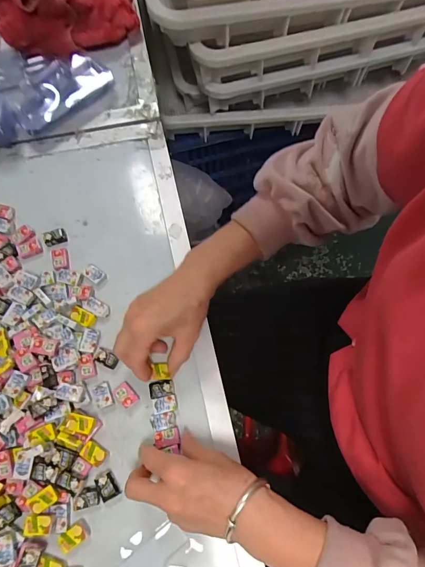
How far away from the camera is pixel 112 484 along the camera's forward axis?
34.2cm

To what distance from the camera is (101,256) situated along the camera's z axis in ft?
1.468

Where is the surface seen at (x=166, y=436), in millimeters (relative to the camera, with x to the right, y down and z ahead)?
(-47, 164, 357)

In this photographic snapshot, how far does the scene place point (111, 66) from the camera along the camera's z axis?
54.5 cm

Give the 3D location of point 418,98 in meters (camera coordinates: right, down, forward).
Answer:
(0.149, -0.130, 0.253)

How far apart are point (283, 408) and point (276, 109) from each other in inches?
23.10

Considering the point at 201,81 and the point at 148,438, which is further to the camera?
the point at 201,81

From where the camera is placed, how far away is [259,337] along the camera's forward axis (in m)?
0.490

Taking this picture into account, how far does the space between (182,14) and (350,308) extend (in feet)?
1.637

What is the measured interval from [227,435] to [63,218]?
0.337m

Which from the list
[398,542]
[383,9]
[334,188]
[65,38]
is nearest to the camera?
[398,542]

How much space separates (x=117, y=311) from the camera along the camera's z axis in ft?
1.382

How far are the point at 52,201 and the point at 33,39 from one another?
0.240 m

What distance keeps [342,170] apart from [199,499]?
323mm

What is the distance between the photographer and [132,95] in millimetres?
545

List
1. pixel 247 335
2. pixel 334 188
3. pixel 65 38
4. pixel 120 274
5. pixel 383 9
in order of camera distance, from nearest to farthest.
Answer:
pixel 334 188
pixel 120 274
pixel 247 335
pixel 65 38
pixel 383 9

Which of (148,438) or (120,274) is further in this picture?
(120,274)

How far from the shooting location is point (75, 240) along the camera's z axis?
1.522 ft

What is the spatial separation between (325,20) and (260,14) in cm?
11.8

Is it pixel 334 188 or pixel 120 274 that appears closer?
pixel 334 188

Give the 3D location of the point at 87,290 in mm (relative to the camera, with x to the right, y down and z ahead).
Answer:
(-146, 12, 429)

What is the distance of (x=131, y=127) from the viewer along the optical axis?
52.5 cm

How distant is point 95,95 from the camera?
1.749ft
